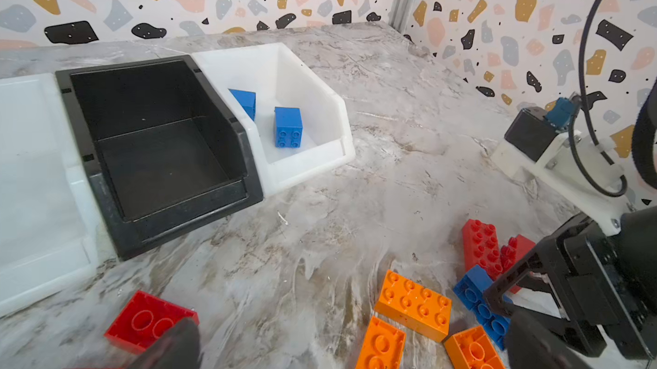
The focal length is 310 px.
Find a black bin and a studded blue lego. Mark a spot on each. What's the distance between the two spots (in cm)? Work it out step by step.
Black bin: at (161, 137), depth ≈ 36.3 cm
Studded blue lego: at (288, 116), depth ≈ 39.3 cm
Offset in the image plane ≈ 14.4 cm
Depth offset = 39.3 − 36.3 = 3.0 cm
Total distance = √(offset in the image plane² + depth offset²) = √(14.4² + 3.0²) = 14.7 cm
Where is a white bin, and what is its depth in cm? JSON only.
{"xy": [263, 70], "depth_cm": 42.5}
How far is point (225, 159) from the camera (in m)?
0.33
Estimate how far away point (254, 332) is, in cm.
25.1
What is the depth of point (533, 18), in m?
0.61
